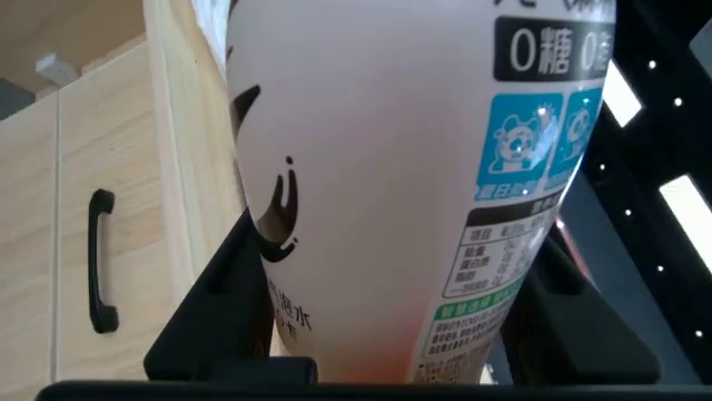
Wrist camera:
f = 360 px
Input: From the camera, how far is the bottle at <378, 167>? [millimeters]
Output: 55 millimeters
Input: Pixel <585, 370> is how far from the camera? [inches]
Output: 2.5 inches
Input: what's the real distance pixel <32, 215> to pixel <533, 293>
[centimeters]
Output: 50.3 centimeters
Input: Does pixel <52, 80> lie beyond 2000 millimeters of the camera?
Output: Nope
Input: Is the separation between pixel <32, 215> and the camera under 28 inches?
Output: Yep
